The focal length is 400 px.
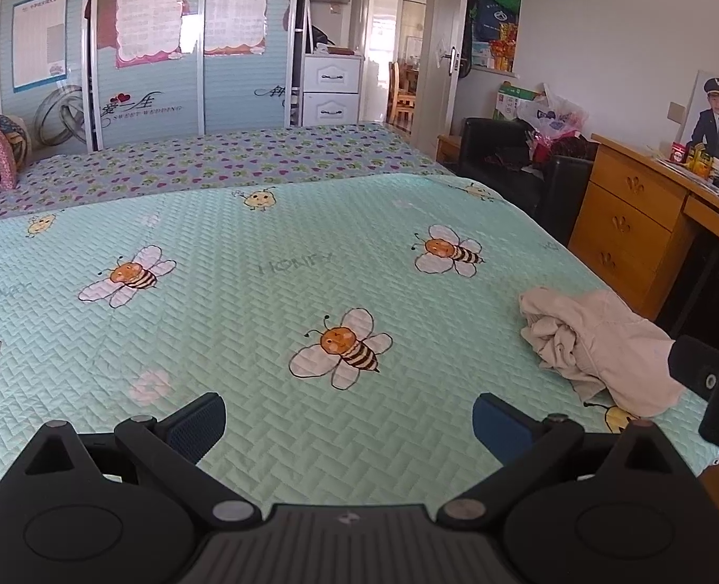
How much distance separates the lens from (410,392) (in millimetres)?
420

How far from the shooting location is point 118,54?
63.49 inches

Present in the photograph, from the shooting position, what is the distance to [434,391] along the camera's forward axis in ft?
1.388

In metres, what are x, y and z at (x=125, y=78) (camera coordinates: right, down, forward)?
(-1.324, -1.236, 1.715)

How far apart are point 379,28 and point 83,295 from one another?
458.5cm

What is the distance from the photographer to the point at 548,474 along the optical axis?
0.073 meters

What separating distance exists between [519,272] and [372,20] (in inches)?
171.84

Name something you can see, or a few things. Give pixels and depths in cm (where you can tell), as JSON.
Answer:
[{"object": "crumpled cream garment", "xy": [603, 344], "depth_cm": 41.2}, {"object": "pink blanket", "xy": [5, 159]}]

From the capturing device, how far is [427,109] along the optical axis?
272.9cm

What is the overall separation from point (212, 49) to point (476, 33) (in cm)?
170.3

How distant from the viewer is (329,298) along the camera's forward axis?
0.556 meters

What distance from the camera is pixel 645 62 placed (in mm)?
1212

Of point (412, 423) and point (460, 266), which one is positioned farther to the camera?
point (460, 266)

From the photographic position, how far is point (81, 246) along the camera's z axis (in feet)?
2.058

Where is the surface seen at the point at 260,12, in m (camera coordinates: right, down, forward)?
(-0.555, -1.618, 1.798)

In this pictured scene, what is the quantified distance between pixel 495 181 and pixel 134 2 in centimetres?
215.2

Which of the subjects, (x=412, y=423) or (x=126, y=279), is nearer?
(x=412, y=423)

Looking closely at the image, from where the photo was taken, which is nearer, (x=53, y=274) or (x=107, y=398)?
(x=107, y=398)
